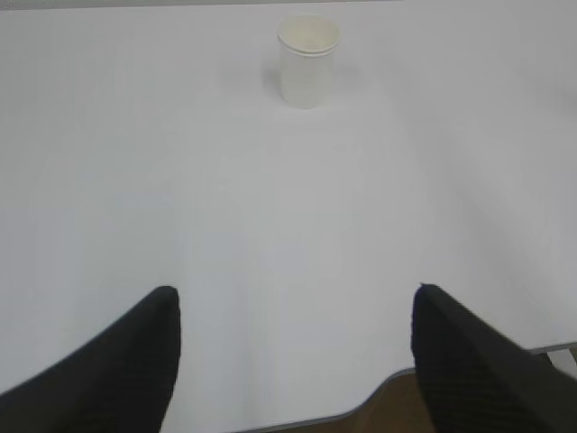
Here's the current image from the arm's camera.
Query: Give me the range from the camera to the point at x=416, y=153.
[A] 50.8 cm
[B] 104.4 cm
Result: A
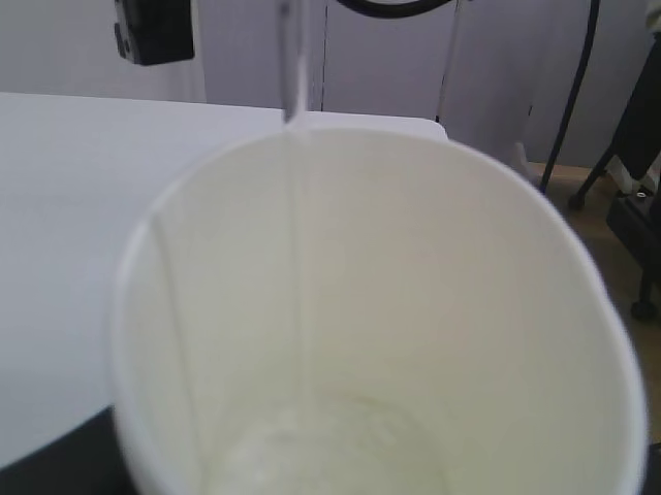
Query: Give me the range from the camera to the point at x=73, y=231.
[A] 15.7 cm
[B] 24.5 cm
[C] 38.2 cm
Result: C
